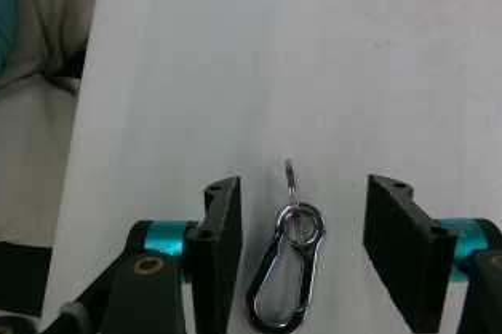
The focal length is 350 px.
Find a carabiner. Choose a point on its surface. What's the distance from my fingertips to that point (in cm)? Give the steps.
Where the fingertips would meet: at (295, 211), depth ≈ 11.2 cm
Carabiner: at (272, 330), depth ≈ 12.5 cm
Forward = object depth - fingertip depth = 12.5 - 11.2 = 1.3 cm
Right of the fingertips ≈ -0.7 cm
Down from the fingertips ≈ 4.3 cm
Straight-line distance = √(forward² + right² + down²) = √(1.3² + (-0.7)² + 4.3²) = 4.5 cm
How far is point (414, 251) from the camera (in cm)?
7.6
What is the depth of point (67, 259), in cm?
13.3
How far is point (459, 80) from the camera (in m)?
0.14
